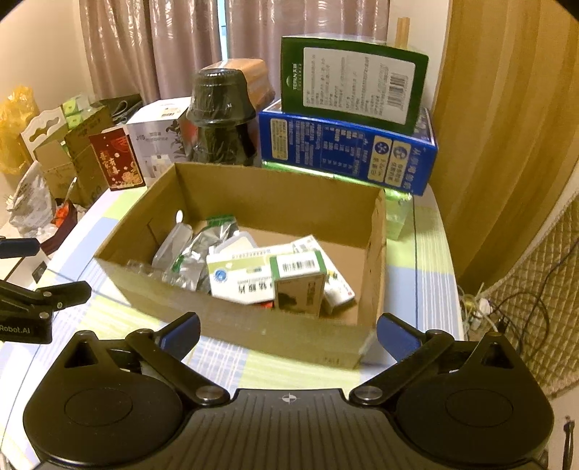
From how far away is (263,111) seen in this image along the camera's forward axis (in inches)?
15.46

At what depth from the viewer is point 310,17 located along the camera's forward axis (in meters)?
0.927

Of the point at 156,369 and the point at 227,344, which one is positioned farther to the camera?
the point at 227,344

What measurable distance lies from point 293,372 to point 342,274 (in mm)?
170

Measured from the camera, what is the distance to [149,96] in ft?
4.082

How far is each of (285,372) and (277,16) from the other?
140.1cm

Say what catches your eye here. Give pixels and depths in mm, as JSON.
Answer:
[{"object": "silver foil pouch", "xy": [197, 253], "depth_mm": 388}, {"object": "open cardboard box", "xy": [253, 329], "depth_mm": 273}, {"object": "green carton", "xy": [299, 284], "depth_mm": 284}, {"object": "white tablet box", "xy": [241, 278], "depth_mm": 348}]

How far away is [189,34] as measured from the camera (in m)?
1.009

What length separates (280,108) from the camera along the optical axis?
400 millimetres

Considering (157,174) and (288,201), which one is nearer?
(288,201)

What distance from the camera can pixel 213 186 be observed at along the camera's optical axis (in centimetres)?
42.2

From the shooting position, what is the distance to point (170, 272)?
355 mm

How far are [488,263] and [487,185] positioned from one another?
0.325 metres

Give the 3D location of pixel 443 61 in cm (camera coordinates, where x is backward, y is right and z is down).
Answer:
(-37.6, 31.0, -37.6)

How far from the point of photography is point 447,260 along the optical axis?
0.427 m

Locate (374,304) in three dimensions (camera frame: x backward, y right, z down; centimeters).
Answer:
(-25.2, 8.3, 5.4)

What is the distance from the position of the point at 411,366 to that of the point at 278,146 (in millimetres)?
415
